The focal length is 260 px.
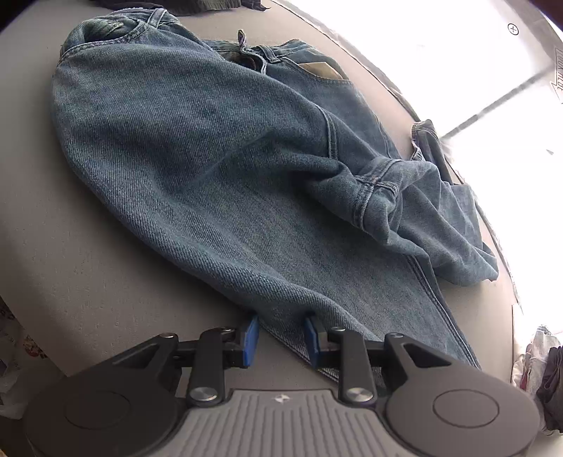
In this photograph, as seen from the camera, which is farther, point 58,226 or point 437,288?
point 437,288

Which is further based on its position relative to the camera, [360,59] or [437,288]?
[360,59]

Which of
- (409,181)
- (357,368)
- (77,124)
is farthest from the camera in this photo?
(409,181)

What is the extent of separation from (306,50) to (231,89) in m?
0.21

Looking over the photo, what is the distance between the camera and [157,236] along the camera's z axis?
0.14 m

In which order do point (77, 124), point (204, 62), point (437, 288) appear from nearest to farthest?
point (77, 124) → point (204, 62) → point (437, 288)

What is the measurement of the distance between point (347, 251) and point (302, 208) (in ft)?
0.18

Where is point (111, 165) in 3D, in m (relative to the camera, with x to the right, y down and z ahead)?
(-0.103, -0.055, 0.129)

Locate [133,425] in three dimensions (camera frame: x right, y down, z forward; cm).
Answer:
(-3.4, 3.9, 4.4)

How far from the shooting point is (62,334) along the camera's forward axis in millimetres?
106

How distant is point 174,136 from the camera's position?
141mm

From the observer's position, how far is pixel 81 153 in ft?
0.39

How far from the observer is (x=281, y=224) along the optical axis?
7.93 inches

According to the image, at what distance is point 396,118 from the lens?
0.45 m

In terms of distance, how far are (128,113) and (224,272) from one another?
0.380 feet

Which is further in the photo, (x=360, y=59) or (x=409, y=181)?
(x=360, y=59)

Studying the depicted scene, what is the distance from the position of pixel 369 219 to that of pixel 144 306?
0.530ft

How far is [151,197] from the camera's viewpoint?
142 millimetres

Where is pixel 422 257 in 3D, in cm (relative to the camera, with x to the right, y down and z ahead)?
(15.4, 0.1, 25.7)

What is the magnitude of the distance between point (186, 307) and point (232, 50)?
0.30 meters

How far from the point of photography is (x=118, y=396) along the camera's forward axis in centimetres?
5.2

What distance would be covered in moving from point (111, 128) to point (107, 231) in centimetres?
6.5

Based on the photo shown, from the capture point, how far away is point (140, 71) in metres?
0.13
